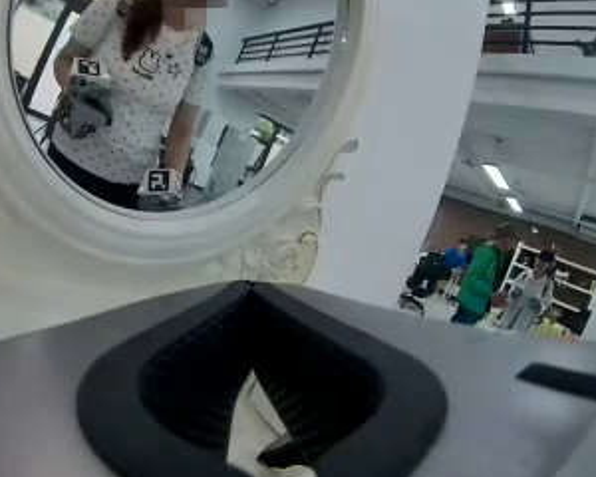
If I'm looking through this camera, how far away is the spot at pixel <149, 277>?
=> 37.3 centimetres
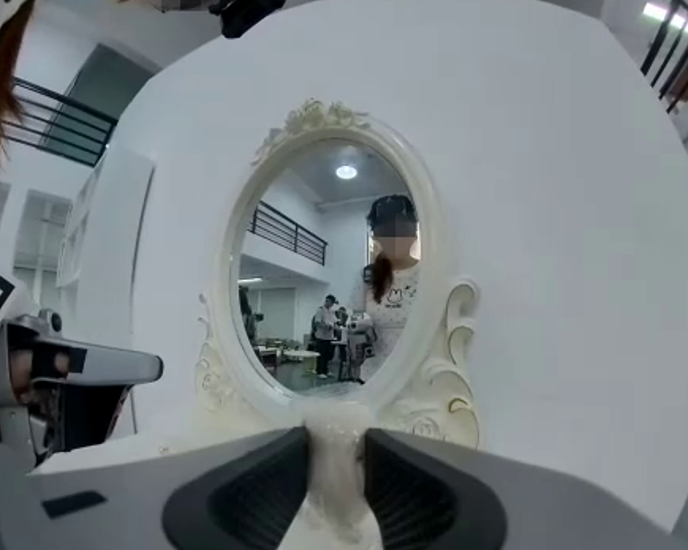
If I'm looking through this camera, how far away is the spot at pixel <302, 228>?
=> 53.0 centimetres
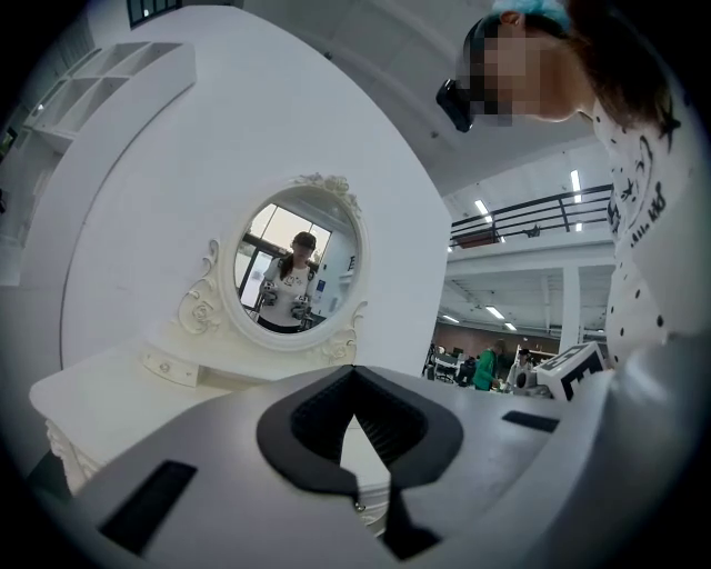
If I'm looking through this camera, how far away is the spot at pixel <217, 221>?
=> 44.1 centimetres
